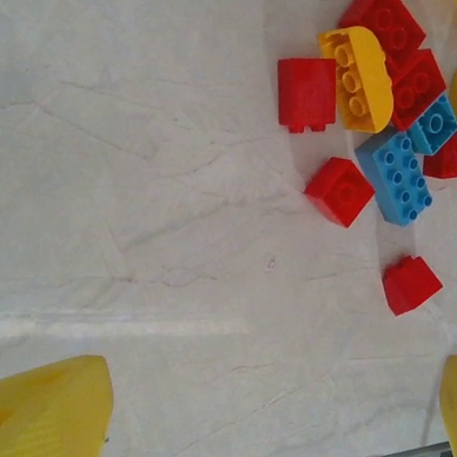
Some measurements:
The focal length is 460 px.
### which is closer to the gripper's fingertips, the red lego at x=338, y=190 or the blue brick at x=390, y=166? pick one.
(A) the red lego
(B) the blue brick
A

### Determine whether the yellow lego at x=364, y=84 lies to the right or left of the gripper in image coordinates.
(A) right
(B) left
A

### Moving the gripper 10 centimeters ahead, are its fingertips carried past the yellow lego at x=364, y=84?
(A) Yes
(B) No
B

